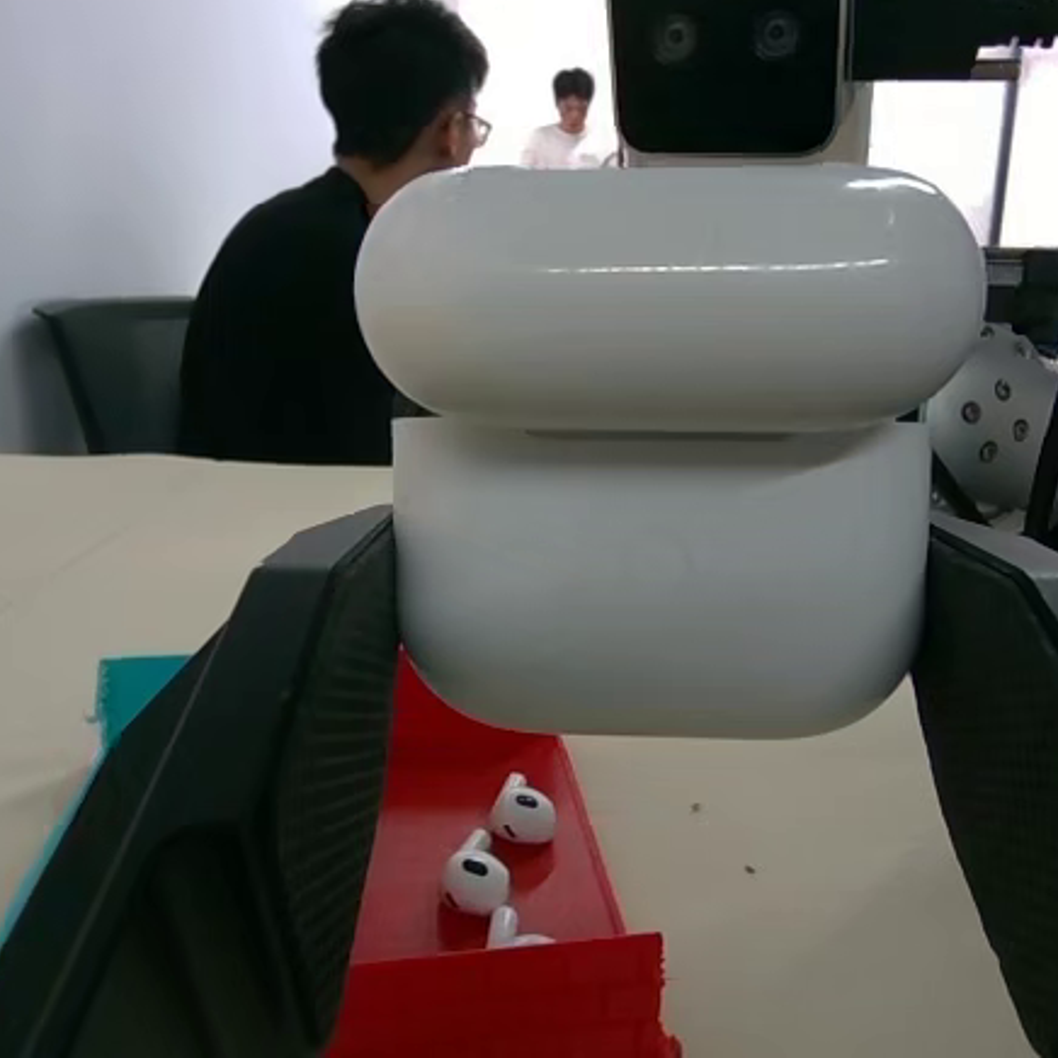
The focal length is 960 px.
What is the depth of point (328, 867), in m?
0.071
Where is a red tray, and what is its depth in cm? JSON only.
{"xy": [612, 996], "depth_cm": 19.1}
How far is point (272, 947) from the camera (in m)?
0.063
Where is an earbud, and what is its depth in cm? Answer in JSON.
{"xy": [525, 814], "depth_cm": 30.1}
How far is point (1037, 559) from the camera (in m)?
0.080
